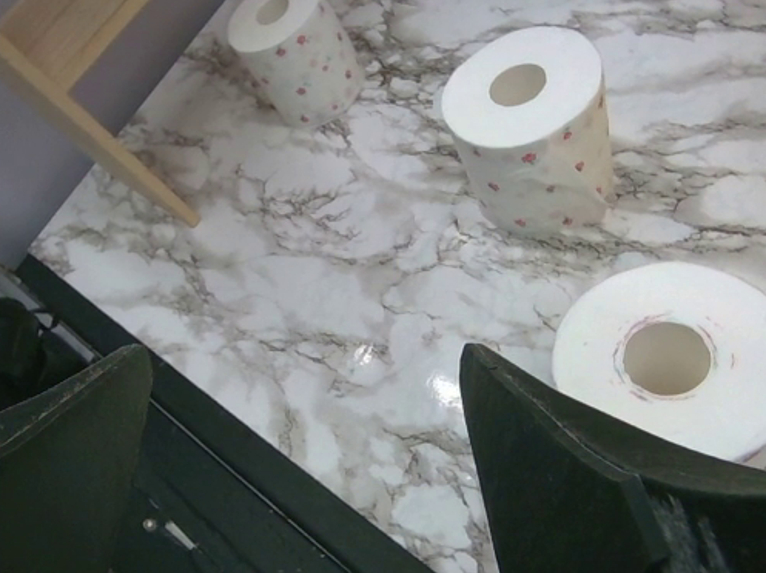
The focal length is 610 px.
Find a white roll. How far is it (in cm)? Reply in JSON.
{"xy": [526, 100], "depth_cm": 43.3}
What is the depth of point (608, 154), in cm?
43.7
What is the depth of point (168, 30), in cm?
85.0
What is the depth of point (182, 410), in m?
0.56
